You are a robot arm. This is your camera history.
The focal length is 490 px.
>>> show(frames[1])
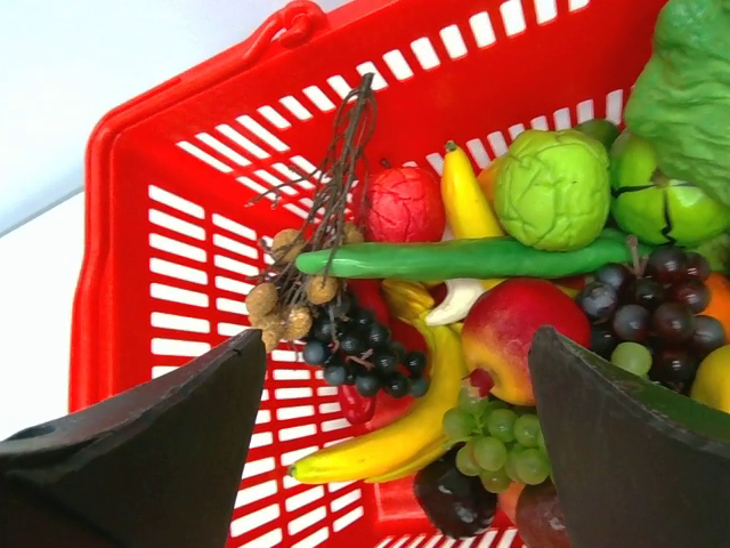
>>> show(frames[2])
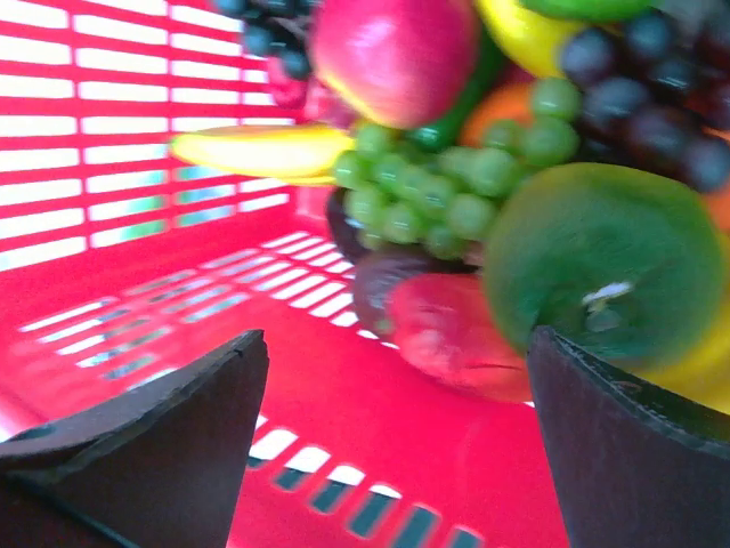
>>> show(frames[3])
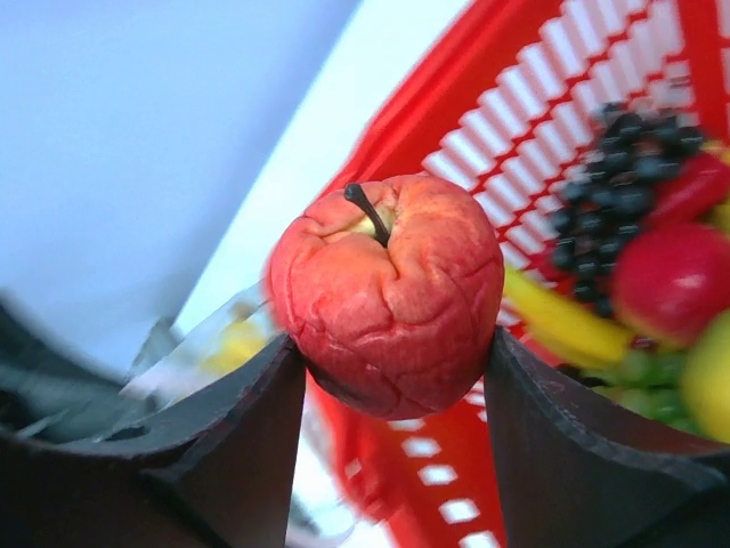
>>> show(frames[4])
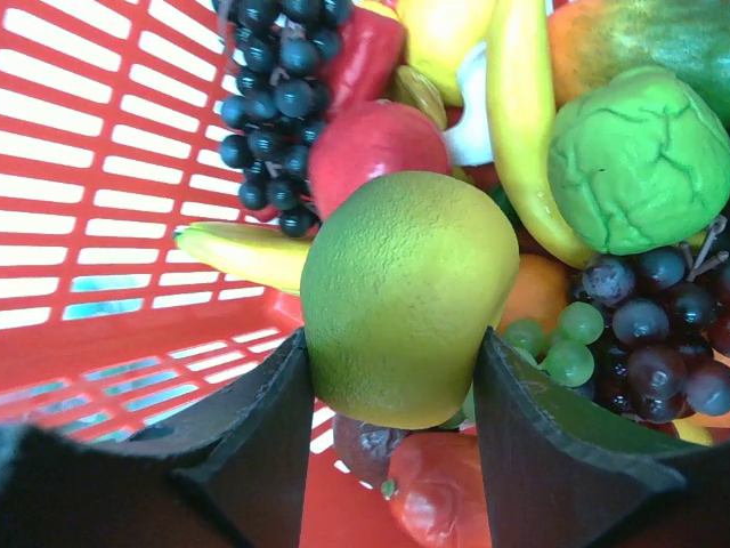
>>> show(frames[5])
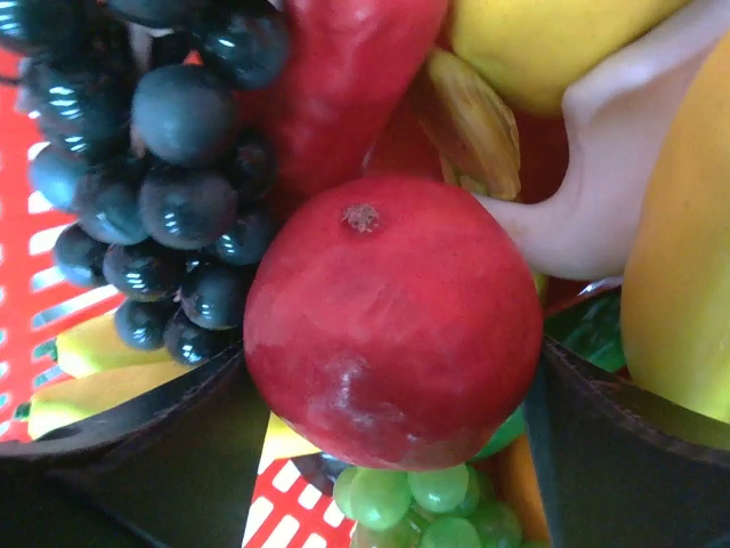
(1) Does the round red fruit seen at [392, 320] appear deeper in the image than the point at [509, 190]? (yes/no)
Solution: No
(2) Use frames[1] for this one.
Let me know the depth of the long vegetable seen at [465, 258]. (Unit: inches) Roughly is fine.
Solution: Approx. 11 in
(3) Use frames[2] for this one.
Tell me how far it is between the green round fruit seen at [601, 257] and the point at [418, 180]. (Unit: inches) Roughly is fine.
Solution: Approx. 4 in
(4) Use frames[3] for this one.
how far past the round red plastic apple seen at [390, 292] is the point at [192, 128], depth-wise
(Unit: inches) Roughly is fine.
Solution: Approx. 26 in
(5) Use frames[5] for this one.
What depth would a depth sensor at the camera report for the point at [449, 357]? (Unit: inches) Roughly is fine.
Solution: Approx. 4 in
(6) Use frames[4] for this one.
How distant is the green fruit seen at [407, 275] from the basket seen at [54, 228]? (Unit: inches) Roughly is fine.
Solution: Approx. 8 in
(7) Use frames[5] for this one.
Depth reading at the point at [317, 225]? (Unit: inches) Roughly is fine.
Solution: Approx. 4 in
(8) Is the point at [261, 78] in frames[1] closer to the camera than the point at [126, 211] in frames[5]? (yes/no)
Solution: No
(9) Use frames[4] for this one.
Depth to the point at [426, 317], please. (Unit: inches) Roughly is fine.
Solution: Approx. 5 in
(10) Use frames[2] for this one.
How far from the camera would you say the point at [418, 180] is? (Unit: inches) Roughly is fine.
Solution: Approx. 8 in
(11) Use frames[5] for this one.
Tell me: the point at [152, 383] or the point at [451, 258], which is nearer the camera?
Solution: The point at [451, 258]
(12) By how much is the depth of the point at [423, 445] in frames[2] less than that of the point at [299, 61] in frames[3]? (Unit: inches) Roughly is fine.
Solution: 25 in
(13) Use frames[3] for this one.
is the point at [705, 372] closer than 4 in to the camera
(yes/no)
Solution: No
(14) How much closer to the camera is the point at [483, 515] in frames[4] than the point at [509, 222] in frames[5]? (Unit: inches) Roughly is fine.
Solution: 2 in
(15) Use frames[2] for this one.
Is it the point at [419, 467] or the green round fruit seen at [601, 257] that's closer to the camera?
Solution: The green round fruit seen at [601, 257]
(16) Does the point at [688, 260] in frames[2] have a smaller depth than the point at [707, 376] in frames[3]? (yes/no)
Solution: Yes
